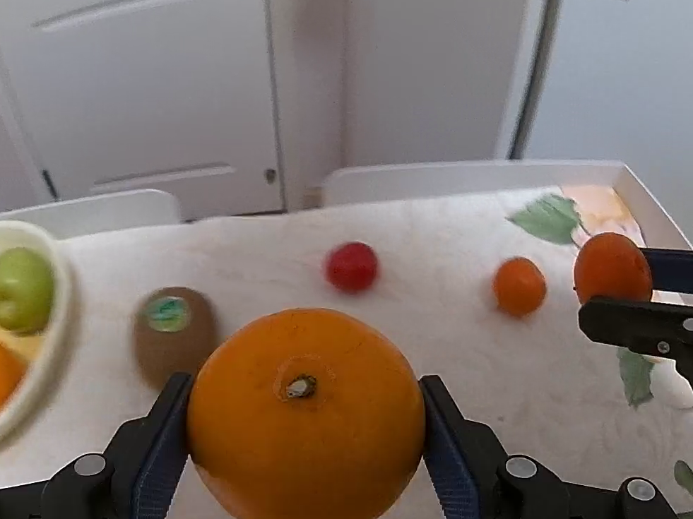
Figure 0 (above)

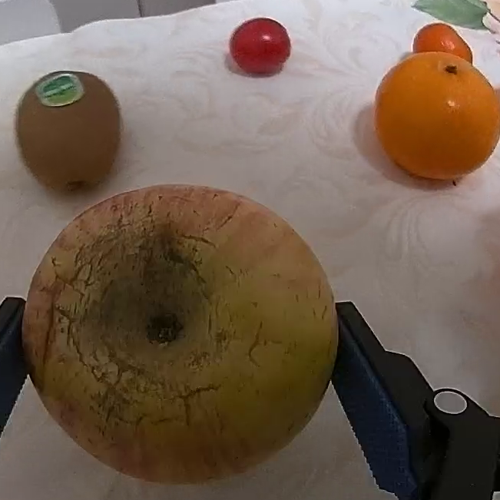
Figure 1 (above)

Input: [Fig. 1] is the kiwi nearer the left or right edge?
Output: Left
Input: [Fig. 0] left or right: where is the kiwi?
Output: Left
